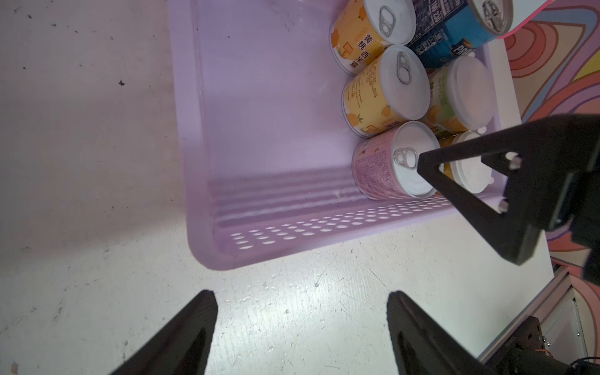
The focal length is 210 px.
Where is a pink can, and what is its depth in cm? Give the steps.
Position in the image: (380, 172)
Edges: (394, 128), (397, 199)
Size in pixels = sqrt((397 - 394)^2 + (199 - 128)^2) = 71 px
True size ≈ 6.9 cm
Depth = focal length * true size / size in pixels = 210 * 6.9 / 71 = 20.4 cm
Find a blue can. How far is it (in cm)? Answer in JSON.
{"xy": [455, 35], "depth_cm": 21.6}
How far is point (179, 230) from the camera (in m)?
0.176
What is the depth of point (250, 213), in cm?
20.0
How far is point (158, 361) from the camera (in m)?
0.064
